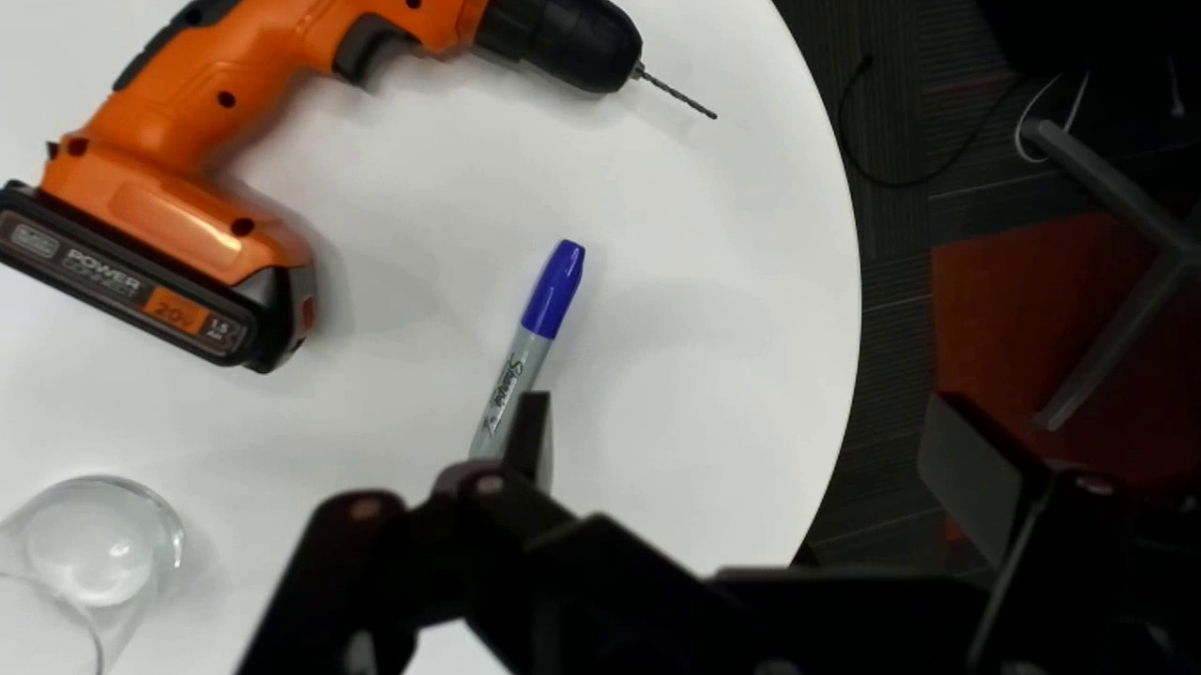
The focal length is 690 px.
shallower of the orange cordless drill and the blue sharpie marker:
The orange cordless drill
